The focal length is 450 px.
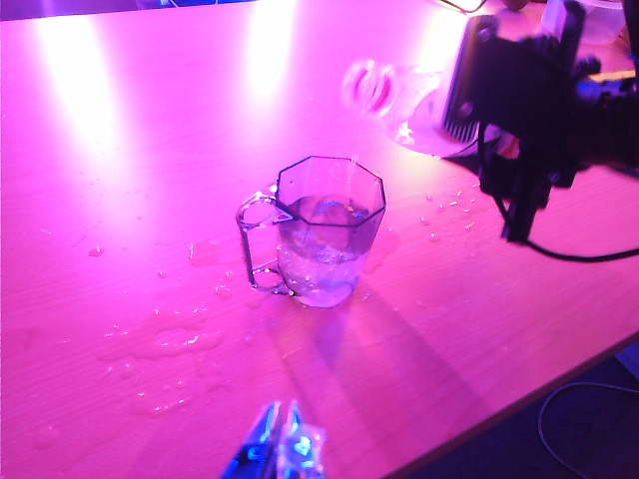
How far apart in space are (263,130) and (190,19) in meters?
0.35

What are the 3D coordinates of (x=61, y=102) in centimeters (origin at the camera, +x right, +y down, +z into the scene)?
(-32.3, -16.8, 55.3)

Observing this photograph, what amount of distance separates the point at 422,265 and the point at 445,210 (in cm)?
9.1

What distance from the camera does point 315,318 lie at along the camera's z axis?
367 millimetres

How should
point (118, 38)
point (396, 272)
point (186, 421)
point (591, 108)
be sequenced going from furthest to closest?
1. point (118, 38)
2. point (396, 272)
3. point (186, 421)
4. point (591, 108)

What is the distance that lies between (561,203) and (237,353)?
393 millimetres

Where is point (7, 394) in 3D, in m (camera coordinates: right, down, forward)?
(-0.213, 0.102, 0.301)

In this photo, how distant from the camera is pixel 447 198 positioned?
1.628 ft

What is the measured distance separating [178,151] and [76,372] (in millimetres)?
270

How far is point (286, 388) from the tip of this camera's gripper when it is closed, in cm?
23.9

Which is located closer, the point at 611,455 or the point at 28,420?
the point at 28,420

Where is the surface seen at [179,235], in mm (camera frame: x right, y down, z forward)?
(-136, -5, 416)

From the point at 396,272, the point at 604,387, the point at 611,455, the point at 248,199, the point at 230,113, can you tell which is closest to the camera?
the point at 396,272

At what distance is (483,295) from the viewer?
0.40 meters

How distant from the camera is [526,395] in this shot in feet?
1.12

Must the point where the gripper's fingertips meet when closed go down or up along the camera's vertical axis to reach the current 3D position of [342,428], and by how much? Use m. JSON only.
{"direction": "down", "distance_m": 0.089}

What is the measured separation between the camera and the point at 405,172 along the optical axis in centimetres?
52.2

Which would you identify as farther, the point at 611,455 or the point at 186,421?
the point at 611,455

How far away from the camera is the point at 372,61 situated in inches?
28.53

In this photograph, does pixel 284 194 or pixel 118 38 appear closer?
pixel 284 194

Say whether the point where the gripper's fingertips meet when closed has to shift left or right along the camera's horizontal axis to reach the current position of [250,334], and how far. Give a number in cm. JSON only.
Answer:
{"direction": "left", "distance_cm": 5.1}

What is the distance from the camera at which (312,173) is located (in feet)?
1.16

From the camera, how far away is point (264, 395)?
12.51 inches

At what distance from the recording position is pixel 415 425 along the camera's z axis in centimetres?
31.4

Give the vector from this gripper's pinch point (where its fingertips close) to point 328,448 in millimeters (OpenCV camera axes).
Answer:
(10, 98, 203)

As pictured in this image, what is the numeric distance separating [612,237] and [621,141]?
253mm

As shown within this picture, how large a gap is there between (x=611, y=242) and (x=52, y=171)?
577 millimetres
